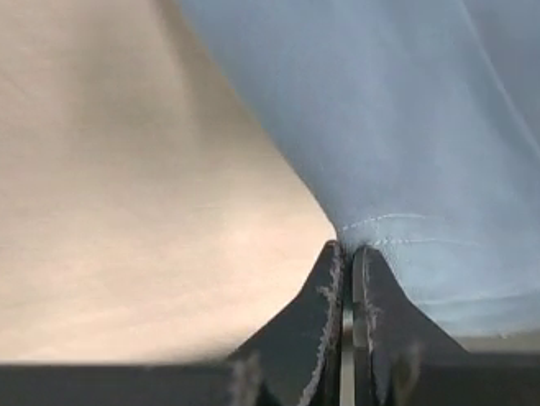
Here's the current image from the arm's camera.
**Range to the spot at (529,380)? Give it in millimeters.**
Roughly 33 mm

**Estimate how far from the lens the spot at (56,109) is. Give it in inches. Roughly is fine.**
Roughly 9 in

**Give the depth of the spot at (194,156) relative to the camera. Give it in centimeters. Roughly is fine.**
Roughly 26 cm

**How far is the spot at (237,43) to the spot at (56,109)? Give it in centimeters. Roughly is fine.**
Roughly 7 cm

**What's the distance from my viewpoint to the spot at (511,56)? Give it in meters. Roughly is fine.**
Roughly 0.27 m

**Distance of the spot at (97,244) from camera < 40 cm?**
Yes

